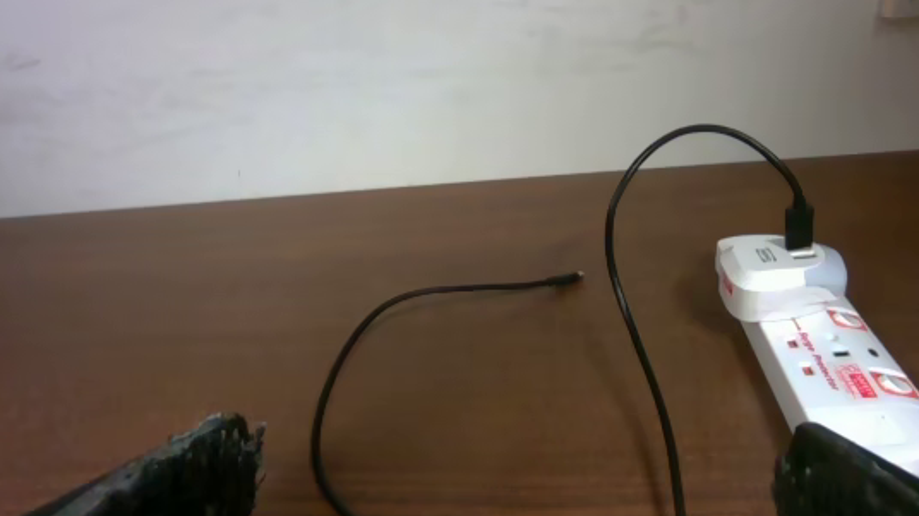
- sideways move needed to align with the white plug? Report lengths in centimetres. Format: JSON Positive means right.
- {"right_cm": 16.4}
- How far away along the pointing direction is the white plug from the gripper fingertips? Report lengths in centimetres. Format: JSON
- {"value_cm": 15.9}
